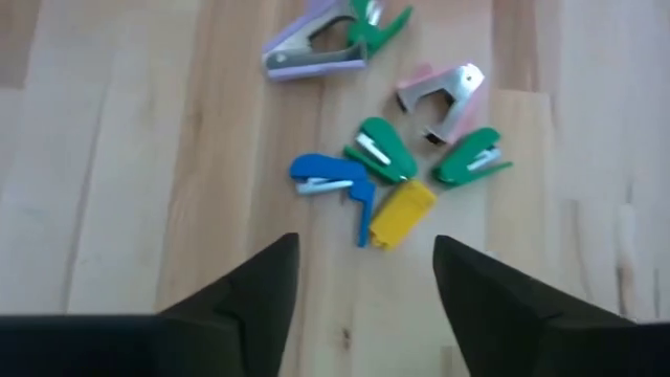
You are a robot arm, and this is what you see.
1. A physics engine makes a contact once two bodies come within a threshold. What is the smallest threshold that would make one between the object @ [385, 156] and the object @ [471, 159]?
1.1 cm
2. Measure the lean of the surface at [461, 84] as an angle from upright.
78 deg
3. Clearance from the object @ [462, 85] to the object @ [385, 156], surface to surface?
1.0 cm
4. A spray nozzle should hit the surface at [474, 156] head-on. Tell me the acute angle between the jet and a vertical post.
8 deg
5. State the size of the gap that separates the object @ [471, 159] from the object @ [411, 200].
1.0 cm
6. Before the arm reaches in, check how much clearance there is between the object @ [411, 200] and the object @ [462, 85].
2.2 cm
